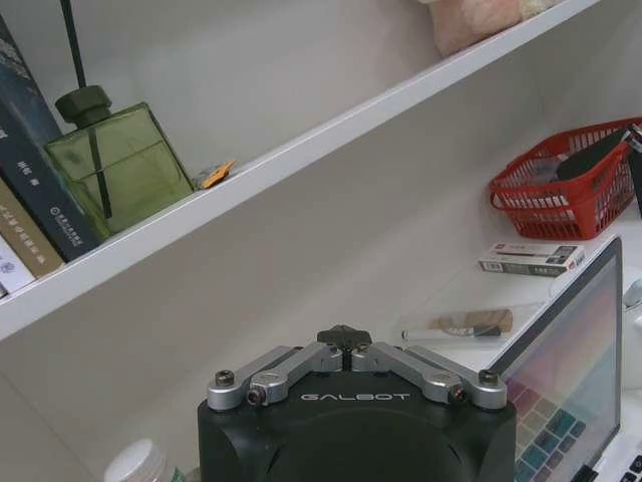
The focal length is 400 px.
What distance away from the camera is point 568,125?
0.769m

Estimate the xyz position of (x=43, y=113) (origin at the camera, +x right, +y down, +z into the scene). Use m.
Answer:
(-0.265, -0.127, 0.374)

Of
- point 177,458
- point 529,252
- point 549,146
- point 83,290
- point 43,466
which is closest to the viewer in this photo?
point 83,290

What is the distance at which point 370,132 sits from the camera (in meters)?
0.603

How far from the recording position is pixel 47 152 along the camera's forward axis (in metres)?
0.307

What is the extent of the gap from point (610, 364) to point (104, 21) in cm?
58.2

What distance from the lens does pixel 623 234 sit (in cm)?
59.4

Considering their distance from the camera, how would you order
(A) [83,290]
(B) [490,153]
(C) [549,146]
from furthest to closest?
(C) [549,146]
(B) [490,153]
(A) [83,290]

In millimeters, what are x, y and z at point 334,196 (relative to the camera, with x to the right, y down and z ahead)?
(19, -75, 583)

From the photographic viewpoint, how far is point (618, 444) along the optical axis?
0.331 meters

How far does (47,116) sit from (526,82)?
79.2 centimetres

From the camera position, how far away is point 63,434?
0.444m

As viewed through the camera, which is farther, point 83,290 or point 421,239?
point 421,239

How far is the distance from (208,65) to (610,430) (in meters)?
0.559

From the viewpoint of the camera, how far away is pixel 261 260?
539 mm

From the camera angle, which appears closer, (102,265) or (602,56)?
(102,265)

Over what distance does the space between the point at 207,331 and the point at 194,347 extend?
25mm

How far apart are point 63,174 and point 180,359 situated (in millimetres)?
272

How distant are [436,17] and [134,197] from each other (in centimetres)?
49.3

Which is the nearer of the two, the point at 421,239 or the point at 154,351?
the point at 154,351

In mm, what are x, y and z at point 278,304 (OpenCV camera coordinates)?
(-60, 80, 554)

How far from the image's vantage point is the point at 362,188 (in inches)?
23.79

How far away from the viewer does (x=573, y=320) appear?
0.237 m
